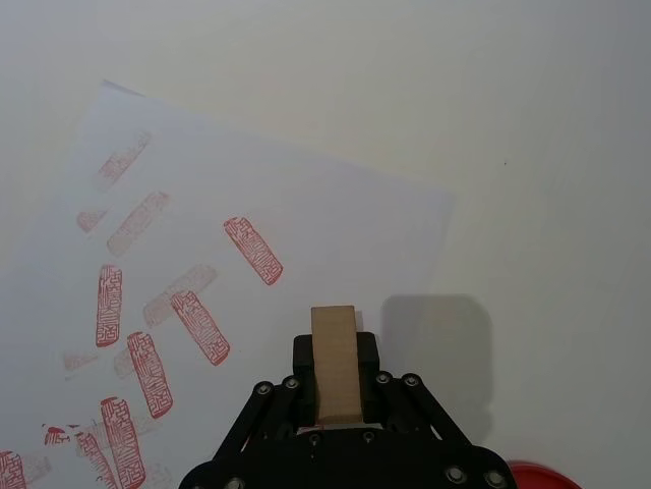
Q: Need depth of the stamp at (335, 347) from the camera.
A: 6.2 in
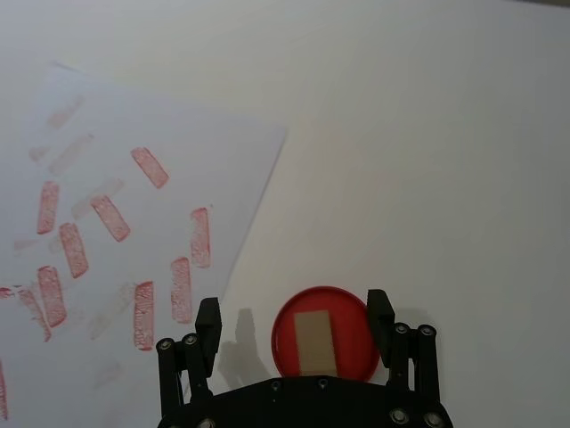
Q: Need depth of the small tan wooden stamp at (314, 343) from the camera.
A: 7.9 in
